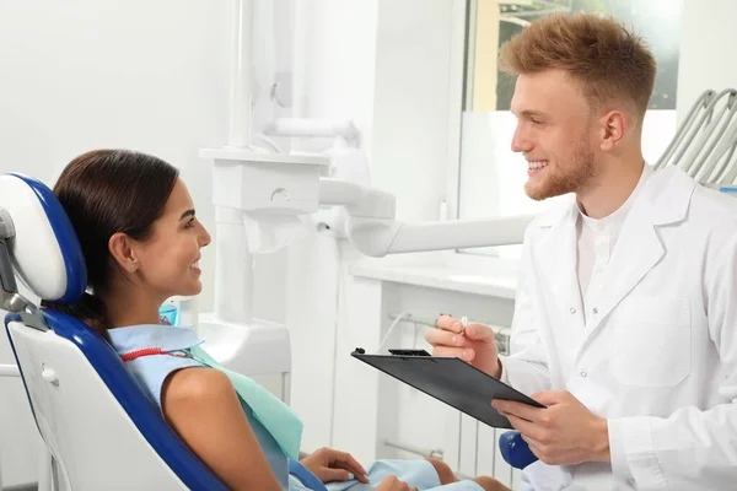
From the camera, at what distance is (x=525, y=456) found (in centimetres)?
168

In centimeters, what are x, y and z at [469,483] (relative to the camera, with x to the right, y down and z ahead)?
(18, 41, 173)

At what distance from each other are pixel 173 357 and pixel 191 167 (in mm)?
1798

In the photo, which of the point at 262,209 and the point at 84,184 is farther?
the point at 262,209

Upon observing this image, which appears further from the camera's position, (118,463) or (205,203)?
(205,203)

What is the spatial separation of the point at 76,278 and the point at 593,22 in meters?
0.97

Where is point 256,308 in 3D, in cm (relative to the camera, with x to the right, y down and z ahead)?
(-38, 21, 338)

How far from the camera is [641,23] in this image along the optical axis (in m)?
2.89

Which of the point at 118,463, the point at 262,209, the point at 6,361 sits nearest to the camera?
the point at 118,463

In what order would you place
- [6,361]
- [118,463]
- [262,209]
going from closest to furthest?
1. [118,463]
2. [262,209]
3. [6,361]

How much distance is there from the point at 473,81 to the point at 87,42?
1247 mm

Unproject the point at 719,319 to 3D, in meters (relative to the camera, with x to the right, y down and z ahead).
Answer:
(0.54, 0.11, 1.54)

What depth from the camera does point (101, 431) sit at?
1.38 m

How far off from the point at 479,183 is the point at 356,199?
913mm

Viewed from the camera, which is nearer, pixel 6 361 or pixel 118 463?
pixel 118 463

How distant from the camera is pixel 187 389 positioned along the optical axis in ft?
4.60

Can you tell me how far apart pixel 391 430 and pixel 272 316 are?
575 mm

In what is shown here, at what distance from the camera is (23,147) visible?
2881 mm

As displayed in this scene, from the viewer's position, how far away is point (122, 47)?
9.94 feet

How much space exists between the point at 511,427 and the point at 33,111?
72.9 inches

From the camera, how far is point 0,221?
54.8 inches

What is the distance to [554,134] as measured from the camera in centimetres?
172

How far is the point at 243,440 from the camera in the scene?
1404mm
